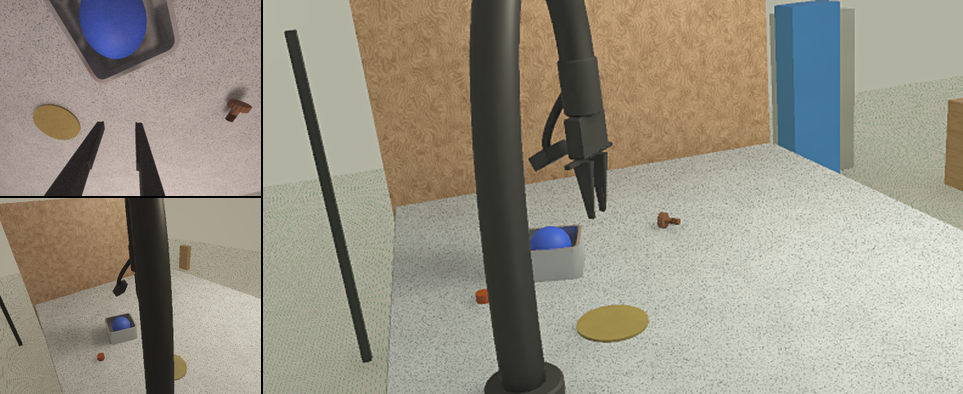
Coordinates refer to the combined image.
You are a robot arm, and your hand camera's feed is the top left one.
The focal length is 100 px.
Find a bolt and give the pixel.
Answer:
[236,109]

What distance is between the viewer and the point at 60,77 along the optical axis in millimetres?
177

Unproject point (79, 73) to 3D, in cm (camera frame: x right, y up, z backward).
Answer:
(-8.5, 4.0, -17.3)

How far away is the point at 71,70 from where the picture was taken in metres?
0.17

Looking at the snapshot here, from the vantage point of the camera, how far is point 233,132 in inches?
8.83

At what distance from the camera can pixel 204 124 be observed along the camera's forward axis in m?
0.21

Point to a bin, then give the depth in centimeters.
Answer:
(152, 40), 14.4 centimeters

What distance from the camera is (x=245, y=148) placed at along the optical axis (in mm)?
246

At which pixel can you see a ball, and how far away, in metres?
(113, 25), 0.083 metres

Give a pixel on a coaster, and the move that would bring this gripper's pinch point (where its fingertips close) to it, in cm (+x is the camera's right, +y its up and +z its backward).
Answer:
(56,122), offset (-14.4, -2.4, -11.9)

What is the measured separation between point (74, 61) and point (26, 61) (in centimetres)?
7.7

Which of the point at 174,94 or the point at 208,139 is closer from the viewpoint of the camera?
the point at 174,94

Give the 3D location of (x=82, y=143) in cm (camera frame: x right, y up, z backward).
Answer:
(-3.2, -3.1, -7.0)

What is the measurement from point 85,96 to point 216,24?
0.22 metres

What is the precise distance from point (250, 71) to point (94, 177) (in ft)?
1.48

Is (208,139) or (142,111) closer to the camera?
(142,111)

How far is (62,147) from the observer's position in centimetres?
26.4

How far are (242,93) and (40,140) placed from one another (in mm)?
434

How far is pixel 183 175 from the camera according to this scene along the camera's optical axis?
0.31 m

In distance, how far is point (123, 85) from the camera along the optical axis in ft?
0.59
